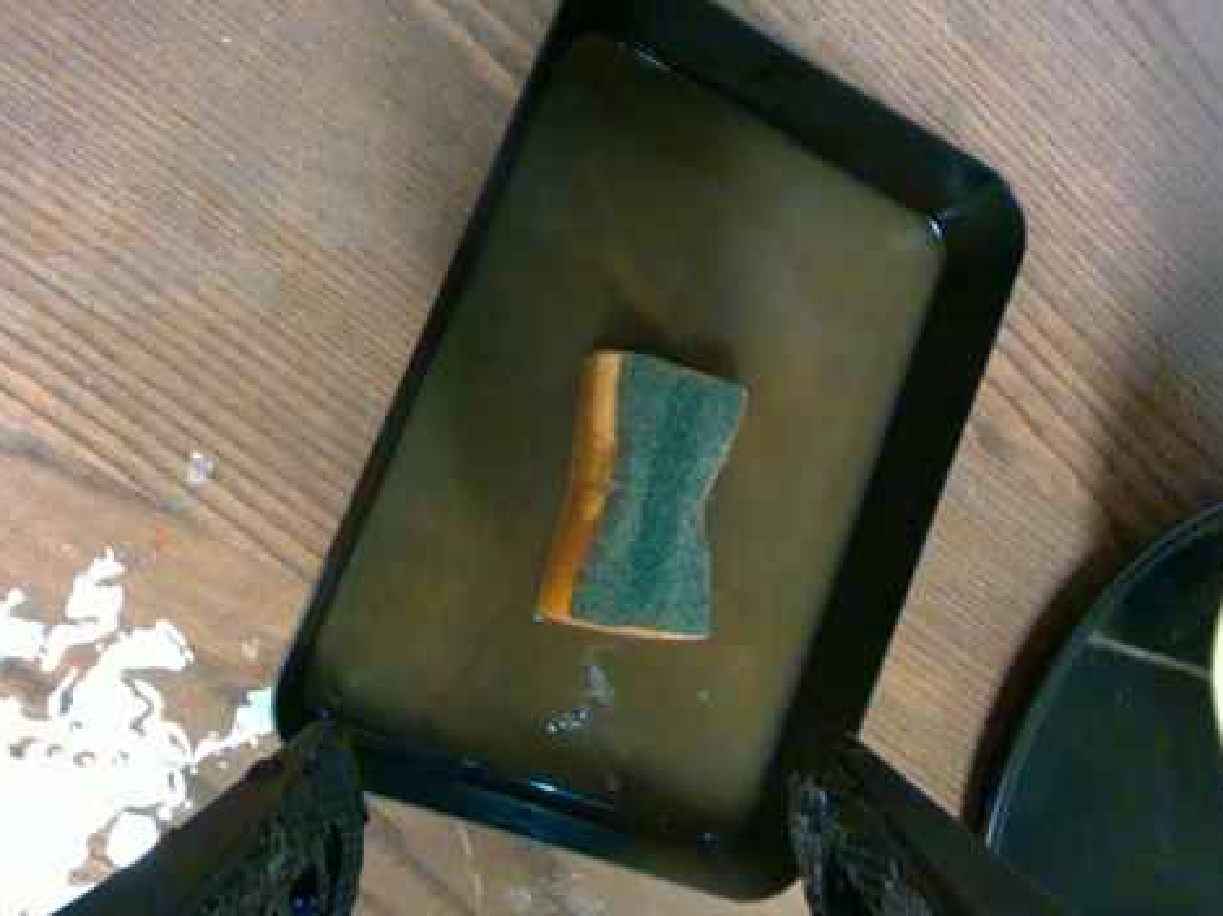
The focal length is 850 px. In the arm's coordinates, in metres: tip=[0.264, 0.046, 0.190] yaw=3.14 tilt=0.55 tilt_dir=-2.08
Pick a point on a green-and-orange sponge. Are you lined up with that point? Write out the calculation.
Green-and-orange sponge: at (644, 495)
Going straight down, the gripper lands at: (407, 577)
Gap right in the picture: about 0.073 m
Gap up in the picture: about 0.028 m
Picture right, in the arm's axes = (cos(yaw), sin(yaw)) = (cos(3.14), sin(3.14)) = (-1.000, 0.002)
Picture up, in the arm's axes = (-sin(yaw), cos(yaw)) = (-0.002, -1.000)
Move = gap right * picture right + gap up * picture up = 0.073 * (-1.000, 0.002) + 0.028 * (-0.002, -1.000) = (-0.073, -0.028) m
New position = tip + move = (0.264, 0.046) + (-0.073, -0.028) = (0.191, 0.018) m
Distance to move = sqrt((-0.073)^2 + (-0.028)^2) = 0.078 m
Lined up (within 0.02 m)? 0.078 >= 0.02, so no
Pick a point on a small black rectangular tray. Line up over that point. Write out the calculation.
Small black rectangular tray: at (964, 287)
Going straight down, the gripper lands at: (407, 577)
Gap right in the picture: about 0.205 m
Gap up in the picture: about 0.108 m
Picture right, in the arm's axes = (cos(yaw), sin(yaw)) = (cos(3.14), sin(3.14)) = (-1.000, 0.002)
Picture up, in the arm's axes = (-sin(yaw), cos(yaw)) = (-0.002, -1.000)
Move = gap right * picture right + gap up * picture up = 0.205 * (-1.000, 0.002) + 0.108 * (-0.002, -1.000) = (-0.205, -0.108) m
New position = tip + move = (0.264, 0.046) + (-0.205, -0.108) = (0.059, -0.062) m
Distance to move = sqrt((-0.205)^2 + (-0.108)^2) = 0.232 m
Lined up to begin with (within 0.02 m)? 0.232 >= 0.02, so no
